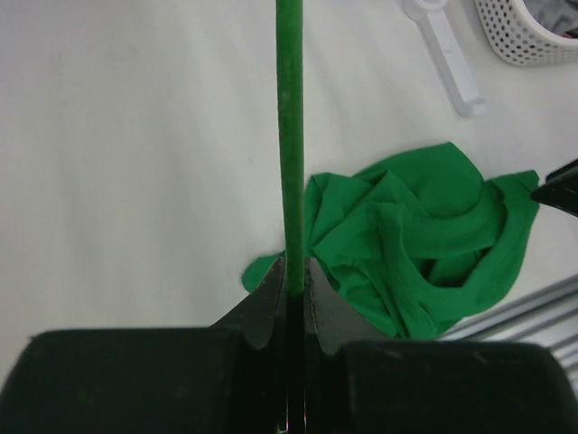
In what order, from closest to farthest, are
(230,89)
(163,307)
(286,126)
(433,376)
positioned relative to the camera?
1. (433,376)
2. (286,126)
3. (163,307)
4. (230,89)

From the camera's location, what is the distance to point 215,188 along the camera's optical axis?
0.426 m

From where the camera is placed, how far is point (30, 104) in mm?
411

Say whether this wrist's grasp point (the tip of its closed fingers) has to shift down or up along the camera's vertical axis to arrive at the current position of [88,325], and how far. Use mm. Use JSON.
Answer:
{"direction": "down", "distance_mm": 100}

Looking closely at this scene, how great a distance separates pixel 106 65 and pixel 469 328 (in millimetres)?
560

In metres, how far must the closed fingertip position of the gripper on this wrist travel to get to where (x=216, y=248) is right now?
0.283

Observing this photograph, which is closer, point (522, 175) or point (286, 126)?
point (286, 126)

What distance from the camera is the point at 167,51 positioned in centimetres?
44.4

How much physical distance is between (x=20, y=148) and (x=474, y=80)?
0.595 metres

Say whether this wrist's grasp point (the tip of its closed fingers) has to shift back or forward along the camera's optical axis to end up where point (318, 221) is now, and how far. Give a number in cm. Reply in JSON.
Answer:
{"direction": "forward", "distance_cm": 25.5}

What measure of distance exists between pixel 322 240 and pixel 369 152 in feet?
0.479

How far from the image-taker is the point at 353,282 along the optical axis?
402 mm

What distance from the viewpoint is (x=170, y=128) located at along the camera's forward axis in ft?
1.409

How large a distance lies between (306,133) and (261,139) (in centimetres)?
5.9

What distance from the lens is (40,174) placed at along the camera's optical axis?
40.1 cm

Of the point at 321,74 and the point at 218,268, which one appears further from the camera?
the point at 321,74

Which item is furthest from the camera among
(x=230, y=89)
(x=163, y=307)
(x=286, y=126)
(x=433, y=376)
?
(x=230, y=89)

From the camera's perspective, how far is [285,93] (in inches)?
3.15

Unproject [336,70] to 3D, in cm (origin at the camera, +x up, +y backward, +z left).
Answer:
(19.7, -47.3, -5.8)

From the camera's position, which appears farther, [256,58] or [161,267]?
[256,58]

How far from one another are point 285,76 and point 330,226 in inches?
12.99

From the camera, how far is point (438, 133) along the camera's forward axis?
1.576ft

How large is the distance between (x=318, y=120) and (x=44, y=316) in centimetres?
39.0

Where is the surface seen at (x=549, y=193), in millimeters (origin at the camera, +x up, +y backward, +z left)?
(25, -353, -259)

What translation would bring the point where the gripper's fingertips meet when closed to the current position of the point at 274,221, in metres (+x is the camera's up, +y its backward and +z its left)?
(0.014, -0.281, 0.025)

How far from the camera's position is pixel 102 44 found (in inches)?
17.08

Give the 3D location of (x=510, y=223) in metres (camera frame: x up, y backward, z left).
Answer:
(-0.007, -0.408, -0.254)
